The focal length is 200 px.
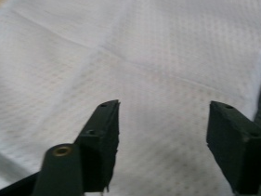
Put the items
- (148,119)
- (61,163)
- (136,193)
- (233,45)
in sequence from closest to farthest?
(61,163), (136,193), (148,119), (233,45)

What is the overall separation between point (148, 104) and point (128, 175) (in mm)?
58

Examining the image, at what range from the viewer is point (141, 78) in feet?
0.597

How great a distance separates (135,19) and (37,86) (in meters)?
0.119

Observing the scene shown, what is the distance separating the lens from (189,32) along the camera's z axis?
202 millimetres

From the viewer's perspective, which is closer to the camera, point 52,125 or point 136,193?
point 136,193

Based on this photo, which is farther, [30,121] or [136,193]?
[30,121]

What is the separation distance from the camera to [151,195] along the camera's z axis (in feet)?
0.442

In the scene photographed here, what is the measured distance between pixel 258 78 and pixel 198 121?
7.1 centimetres

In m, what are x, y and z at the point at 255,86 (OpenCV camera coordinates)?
(0.108, -0.010, 0.168)

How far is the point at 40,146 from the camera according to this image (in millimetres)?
158

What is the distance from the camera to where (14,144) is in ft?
0.521

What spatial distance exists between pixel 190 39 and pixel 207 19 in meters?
0.033

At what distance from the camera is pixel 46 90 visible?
18.3 cm

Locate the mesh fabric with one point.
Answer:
(100, 68)

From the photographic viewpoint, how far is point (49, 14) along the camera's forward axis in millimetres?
231

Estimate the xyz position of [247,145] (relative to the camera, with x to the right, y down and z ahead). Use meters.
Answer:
(0.040, 0.016, 0.065)

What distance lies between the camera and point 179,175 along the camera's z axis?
0.457 ft
